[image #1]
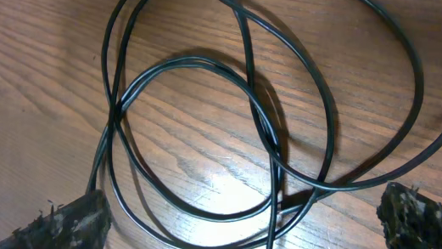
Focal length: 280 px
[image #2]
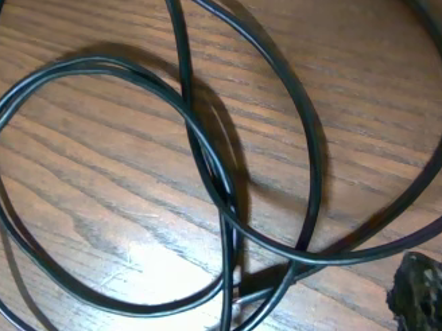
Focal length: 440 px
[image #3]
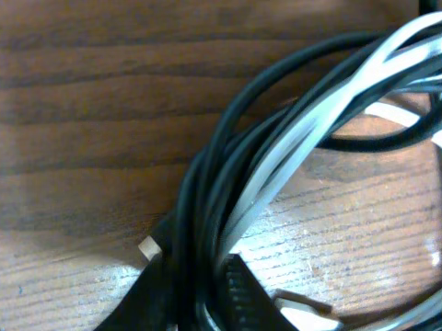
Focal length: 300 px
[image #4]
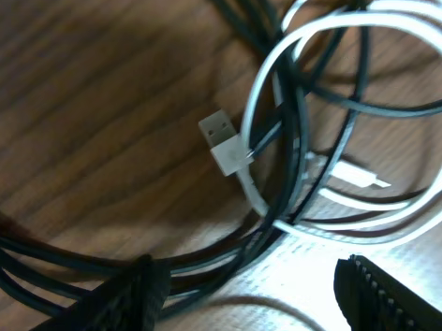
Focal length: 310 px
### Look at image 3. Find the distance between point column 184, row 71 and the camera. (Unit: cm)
Approximately 8.5 centimetres.

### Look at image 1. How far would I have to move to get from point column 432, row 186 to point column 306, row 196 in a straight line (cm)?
~7.7 centimetres

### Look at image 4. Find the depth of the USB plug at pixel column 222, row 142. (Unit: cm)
The depth is 13.3 centimetres.

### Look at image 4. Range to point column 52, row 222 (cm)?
Around 13.8 centimetres.

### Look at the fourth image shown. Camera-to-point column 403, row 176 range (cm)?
About 13.5 centimetres.

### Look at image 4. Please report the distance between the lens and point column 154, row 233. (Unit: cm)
13.8 centimetres.

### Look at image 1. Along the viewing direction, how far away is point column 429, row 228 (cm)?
Maybe 6.7 centimetres.

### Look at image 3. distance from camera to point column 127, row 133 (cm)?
The depth is 8.6 centimetres.

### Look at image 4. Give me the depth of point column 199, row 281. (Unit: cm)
14.1 centimetres.

